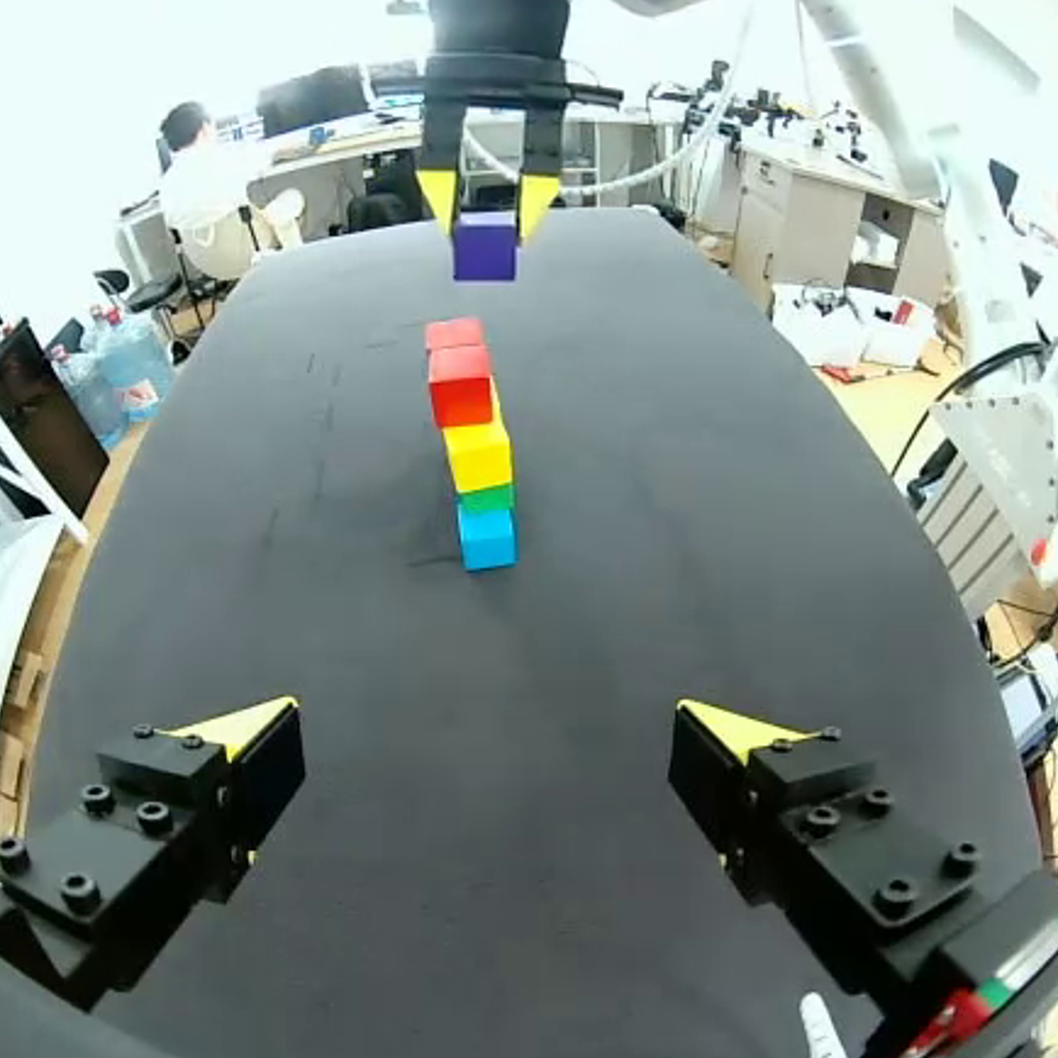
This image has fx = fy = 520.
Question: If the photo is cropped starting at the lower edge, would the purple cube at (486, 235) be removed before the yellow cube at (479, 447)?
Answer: No.

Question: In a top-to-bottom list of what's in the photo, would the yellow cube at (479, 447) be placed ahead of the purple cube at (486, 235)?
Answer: No.

